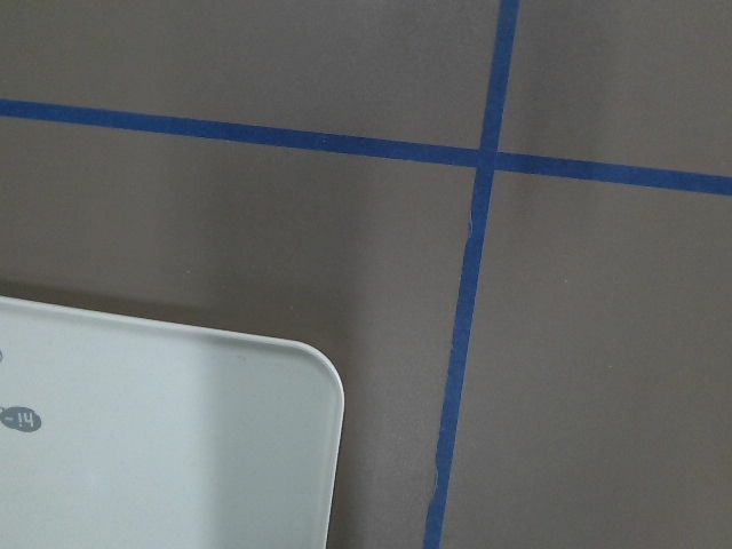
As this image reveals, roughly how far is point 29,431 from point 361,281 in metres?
0.233

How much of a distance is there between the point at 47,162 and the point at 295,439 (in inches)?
8.81

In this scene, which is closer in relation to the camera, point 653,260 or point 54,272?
point 653,260

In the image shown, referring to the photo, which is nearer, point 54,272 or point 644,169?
point 644,169

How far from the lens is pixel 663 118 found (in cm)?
28.7

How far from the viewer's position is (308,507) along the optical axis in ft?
1.061

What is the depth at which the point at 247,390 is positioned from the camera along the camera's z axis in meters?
0.318

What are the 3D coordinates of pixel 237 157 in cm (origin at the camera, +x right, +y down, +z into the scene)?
(-7.5, -6.7, 30.7)

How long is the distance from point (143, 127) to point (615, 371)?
309 mm

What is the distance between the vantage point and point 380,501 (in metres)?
0.323

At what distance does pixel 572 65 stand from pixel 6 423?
40.3 centimetres

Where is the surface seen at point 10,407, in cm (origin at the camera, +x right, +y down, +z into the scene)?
(-22.5, 8.6, 33.2)

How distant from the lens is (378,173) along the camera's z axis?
30.2 centimetres

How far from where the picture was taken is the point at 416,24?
0.957 ft

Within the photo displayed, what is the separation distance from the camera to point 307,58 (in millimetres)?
298

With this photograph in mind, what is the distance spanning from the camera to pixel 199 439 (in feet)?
1.063

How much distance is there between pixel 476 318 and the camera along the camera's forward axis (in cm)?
30.7

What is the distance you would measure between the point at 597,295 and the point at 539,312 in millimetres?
34

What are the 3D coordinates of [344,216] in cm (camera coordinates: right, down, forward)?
(-1.2, -3.2, 30.6)

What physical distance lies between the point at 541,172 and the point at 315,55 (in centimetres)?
14.3

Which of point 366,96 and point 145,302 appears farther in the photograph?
point 145,302
